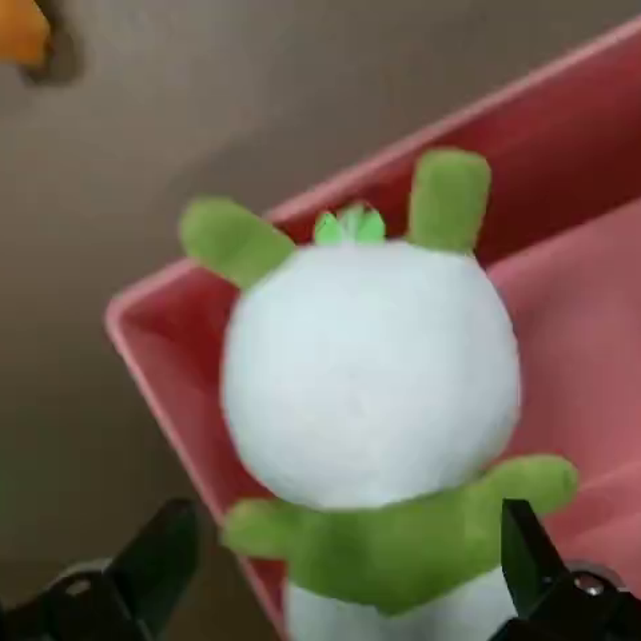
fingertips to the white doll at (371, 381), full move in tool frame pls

0.5cm right; 2.8cm up; 4.3cm forward

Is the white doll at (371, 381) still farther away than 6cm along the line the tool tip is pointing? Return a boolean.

false

